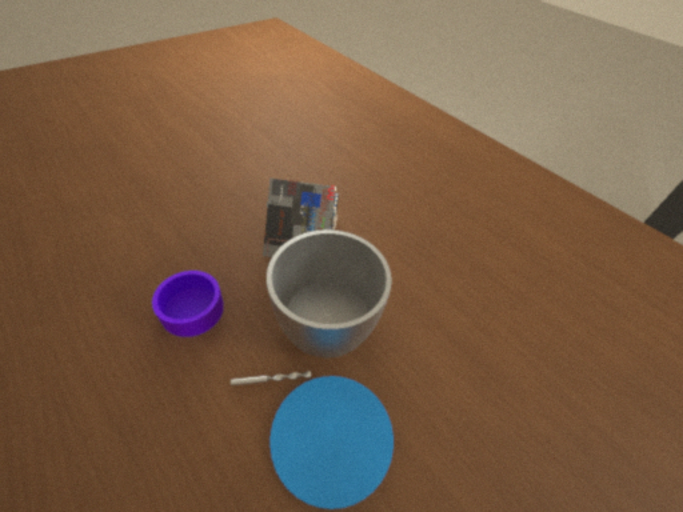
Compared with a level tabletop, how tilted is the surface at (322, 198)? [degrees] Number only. 51
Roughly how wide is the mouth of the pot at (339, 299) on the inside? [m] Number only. 0.10
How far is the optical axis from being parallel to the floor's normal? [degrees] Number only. 41
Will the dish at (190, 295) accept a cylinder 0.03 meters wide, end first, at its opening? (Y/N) Y
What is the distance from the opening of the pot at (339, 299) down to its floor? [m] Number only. 0.07
